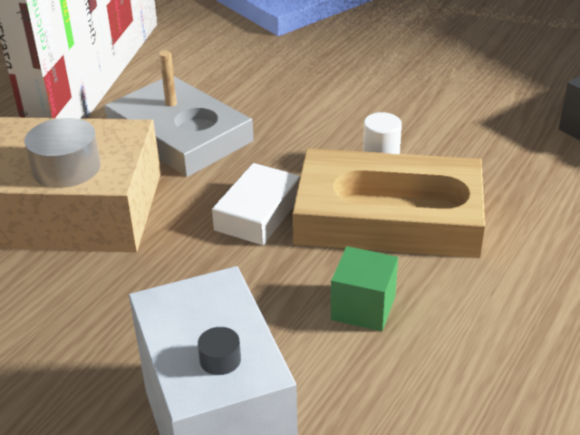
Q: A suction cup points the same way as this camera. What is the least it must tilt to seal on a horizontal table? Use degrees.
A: approx. 52 deg
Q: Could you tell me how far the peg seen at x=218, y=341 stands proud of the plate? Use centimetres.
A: approx. 1 centimeter
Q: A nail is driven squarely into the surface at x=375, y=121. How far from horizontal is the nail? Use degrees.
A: approx. 90 deg
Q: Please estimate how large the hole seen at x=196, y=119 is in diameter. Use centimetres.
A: approx. 3 centimeters
